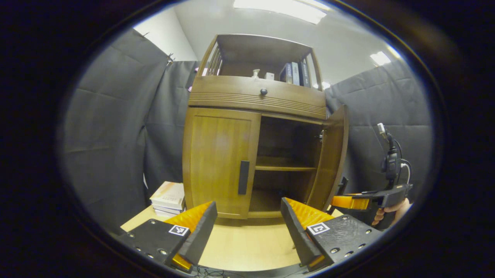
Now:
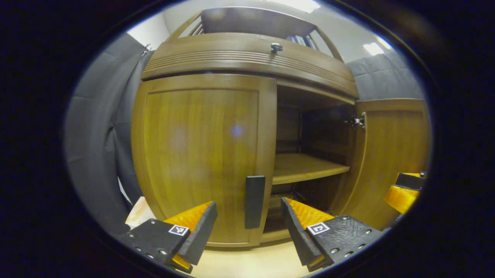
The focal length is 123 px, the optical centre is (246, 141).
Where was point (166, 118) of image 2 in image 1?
moved
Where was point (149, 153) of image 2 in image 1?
moved
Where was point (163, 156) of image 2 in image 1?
moved
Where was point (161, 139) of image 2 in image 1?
moved
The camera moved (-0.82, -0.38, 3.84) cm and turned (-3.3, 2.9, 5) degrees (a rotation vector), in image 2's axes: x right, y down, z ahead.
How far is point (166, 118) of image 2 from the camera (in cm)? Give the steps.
In image 1: it moved, so can't triangulate
Depth ≈ 15.2 cm
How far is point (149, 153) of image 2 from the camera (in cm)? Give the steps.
In image 1: it moved, so can't triangulate
Depth ≈ 15.1 cm
